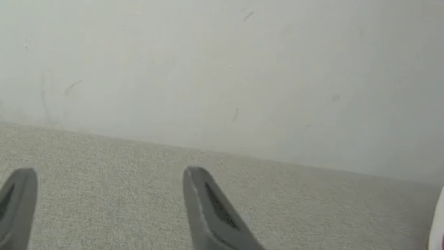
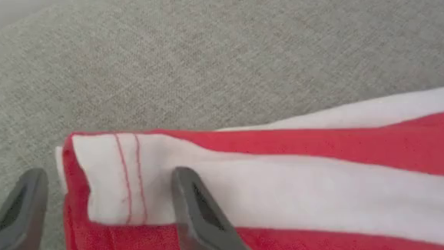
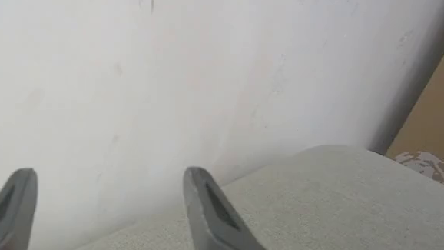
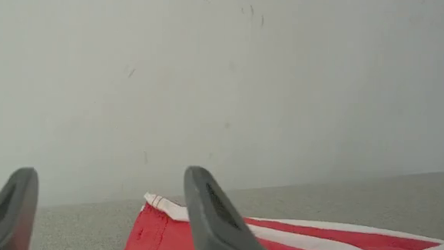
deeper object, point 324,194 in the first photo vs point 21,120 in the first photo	point 21,120 in the first photo
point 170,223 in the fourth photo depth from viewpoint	35.6 cm
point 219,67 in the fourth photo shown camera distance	54.7 cm
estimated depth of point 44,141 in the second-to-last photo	34.1 cm
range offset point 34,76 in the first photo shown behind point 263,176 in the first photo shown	7.3 cm
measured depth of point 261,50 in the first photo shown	50.3 cm
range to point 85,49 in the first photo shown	44.7 cm
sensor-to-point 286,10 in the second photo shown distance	19.1 cm
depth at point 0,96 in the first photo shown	44.9 cm
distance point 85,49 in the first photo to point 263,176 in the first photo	25.8 cm
